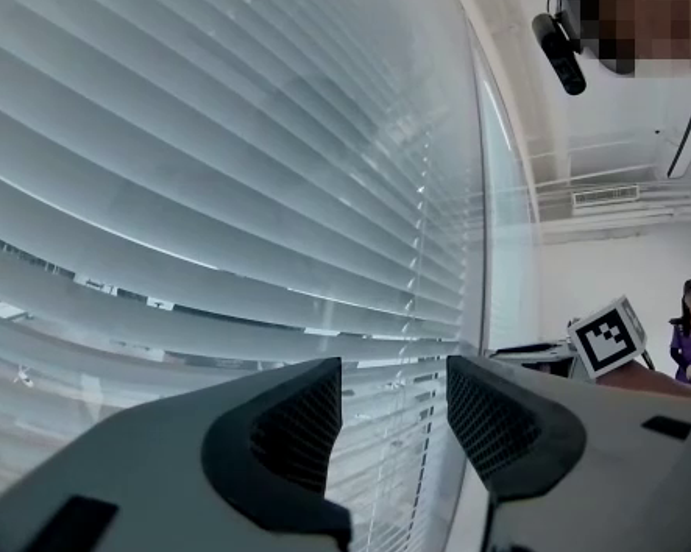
<question>How far from the blinds located at (209, 161) is the spot at pixel (240, 122), in centimeters?</question>
<answer>2.8 cm</answer>
<question>How far from the spot at pixel (364, 287) is the spot at pixel (242, 125), in centimeters?</question>
<answer>13.1 cm</answer>
<question>How far from the spot at pixel (434, 267) is the spot at pixel (326, 155), in centimeters?</question>
<answer>16.0 cm</answer>
<question>How far from the spot at pixel (609, 253) is the spot at pixel (607, 297), in centimeters?</question>
<answer>61.6 cm</answer>
<question>Depth check: is the spot at pixel (607, 297) in front of the blinds located at (209, 161) from the camera's point of view? (yes/no)</question>
<answer>No</answer>
<question>Range to the spot at pixel (326, 155), in centimeters?</question>
<answer>15.0 cm</answer>
<question>Compare the depth of the spot at pixel (434, 267) and the spot at pixel (240, 122). Which is farther?</question>
<answer>The spot at pixel (434, 267)</answer>
<question>Is the distance from the camera to the spot at pixel (364, 287) smaller than the distance from the camera to the spot at pixel (242, 125)? (yes/no)</question>
<answer>No</answer>
